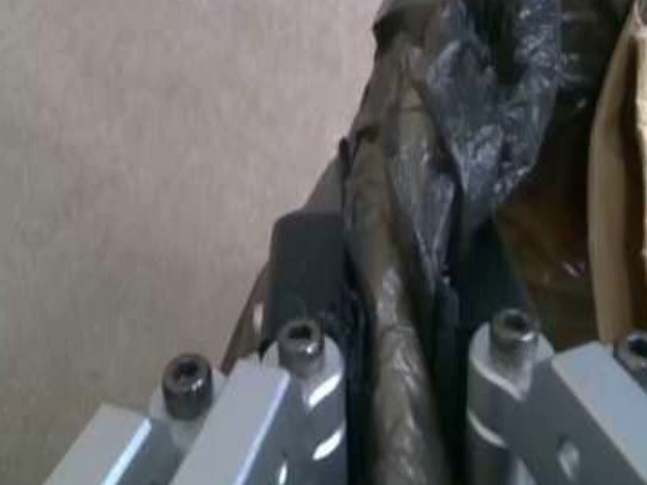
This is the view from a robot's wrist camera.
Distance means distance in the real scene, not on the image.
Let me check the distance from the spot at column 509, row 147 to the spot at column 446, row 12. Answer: Looks like 2.5 centimetres.
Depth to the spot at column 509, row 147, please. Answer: Looks like 12.2 centimetres.
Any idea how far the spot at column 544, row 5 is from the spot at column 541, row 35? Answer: Estimated: 0.6 centimetres.
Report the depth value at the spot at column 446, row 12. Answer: The depth is 12.2 centimetres.
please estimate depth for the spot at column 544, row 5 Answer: About 12.9 centimetres.
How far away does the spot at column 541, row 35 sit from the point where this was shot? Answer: The camera is 12.8 centimetres from the spot at column 541, row 35.
